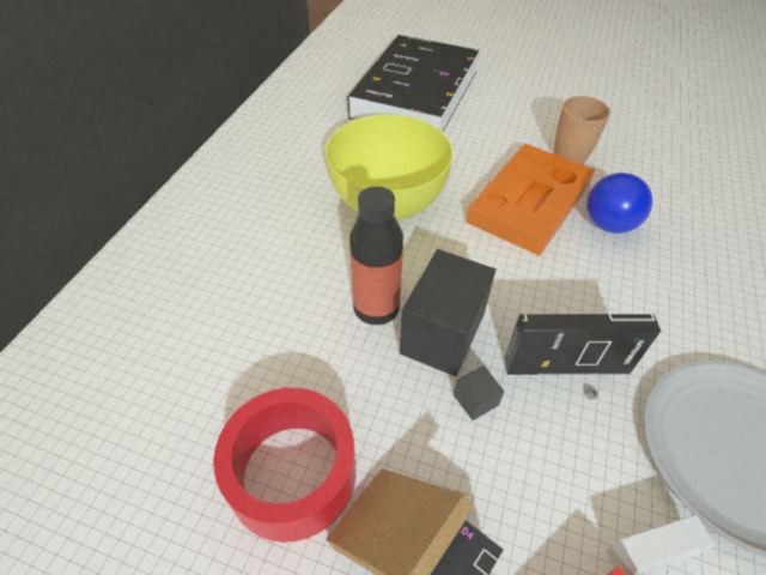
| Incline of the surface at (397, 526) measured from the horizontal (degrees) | 45 |
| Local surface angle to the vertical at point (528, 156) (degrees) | 90 |
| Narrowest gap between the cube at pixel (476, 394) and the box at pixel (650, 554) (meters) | 0.130 |
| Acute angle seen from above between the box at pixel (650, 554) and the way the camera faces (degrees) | 73 |
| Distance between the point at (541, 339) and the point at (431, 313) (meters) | 0.093 |
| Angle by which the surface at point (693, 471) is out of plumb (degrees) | 90 |
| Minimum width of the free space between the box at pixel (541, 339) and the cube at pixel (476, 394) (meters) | 0.026 |
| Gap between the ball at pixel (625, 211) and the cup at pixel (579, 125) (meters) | 0.068 |
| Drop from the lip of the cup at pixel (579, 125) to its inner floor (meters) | 0.069 |
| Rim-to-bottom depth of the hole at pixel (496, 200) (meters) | 0.004 |
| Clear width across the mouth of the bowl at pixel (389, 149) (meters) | 0.134 |
